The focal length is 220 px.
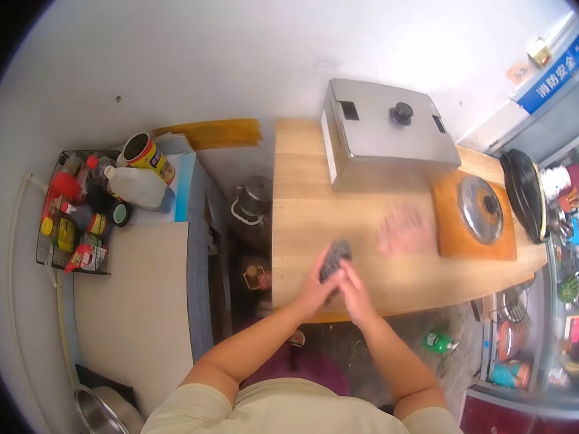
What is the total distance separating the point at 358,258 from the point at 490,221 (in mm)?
551

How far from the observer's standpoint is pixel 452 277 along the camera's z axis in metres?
0.48

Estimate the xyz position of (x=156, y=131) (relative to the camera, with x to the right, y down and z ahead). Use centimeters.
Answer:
(-49.0, -31.4, 66.8)

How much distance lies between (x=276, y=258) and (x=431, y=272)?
1.329 feet

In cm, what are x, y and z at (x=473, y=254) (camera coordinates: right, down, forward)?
(54.5, 10.4, 49.1)

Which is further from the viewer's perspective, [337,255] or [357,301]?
[337,255]

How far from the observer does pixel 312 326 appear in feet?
3.67

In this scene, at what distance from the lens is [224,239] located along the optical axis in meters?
1.08

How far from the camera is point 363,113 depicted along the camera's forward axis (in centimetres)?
44.8

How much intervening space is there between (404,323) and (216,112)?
1.43 metres

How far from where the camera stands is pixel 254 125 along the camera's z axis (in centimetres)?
70.9

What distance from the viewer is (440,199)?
0.56 m

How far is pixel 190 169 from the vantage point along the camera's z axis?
683 millimetres

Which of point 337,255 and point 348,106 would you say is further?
point 348,106

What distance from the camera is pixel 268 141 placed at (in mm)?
802

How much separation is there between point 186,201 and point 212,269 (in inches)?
16.70

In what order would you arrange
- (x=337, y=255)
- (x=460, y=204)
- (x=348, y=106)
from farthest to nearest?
(x=460, y=204) > (x=348, y=106) > (x=337, y=255)

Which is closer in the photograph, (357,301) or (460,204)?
(357,301)

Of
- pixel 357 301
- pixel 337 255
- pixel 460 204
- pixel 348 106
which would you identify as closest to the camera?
pixel 357 301

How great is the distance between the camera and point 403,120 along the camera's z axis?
1.447 feet

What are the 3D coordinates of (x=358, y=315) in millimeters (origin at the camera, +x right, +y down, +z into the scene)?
(115, 166, 339)

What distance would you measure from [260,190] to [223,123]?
11.41 inches

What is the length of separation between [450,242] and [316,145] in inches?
18.83
